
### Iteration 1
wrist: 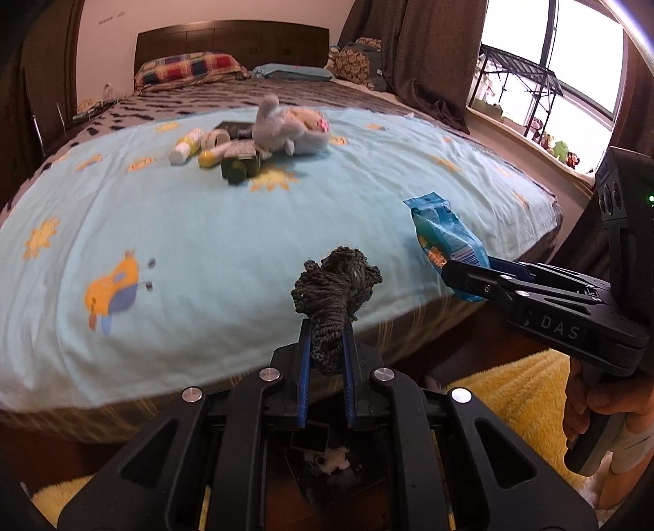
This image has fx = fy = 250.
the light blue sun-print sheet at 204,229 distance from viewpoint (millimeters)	177
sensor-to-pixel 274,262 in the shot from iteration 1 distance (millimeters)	168

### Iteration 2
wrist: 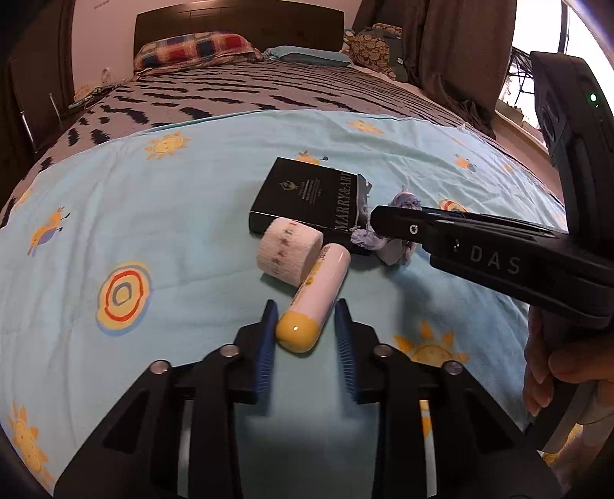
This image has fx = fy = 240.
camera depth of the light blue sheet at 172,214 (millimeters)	160

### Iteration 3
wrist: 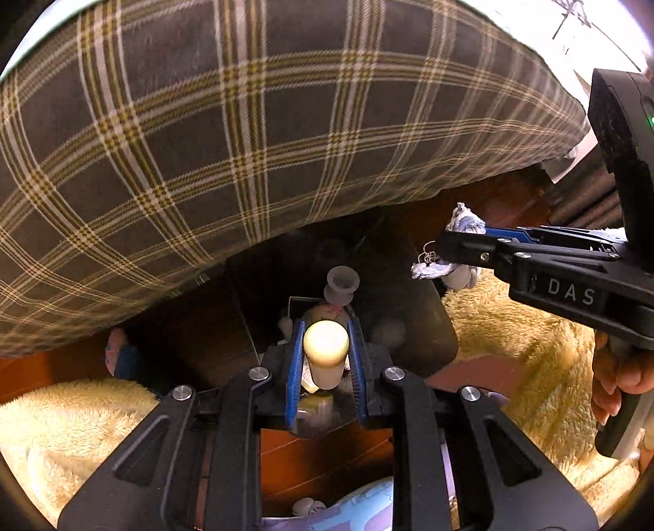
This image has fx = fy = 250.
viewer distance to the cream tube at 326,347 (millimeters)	101
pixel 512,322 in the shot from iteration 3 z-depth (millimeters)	255
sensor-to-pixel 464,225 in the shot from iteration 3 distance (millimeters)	138
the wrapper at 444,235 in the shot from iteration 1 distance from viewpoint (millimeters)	168
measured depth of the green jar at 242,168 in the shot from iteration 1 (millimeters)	224
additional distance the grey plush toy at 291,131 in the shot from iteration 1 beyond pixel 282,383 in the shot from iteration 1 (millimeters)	156
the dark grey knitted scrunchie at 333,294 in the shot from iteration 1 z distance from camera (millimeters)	125
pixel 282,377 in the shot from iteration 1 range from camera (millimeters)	75
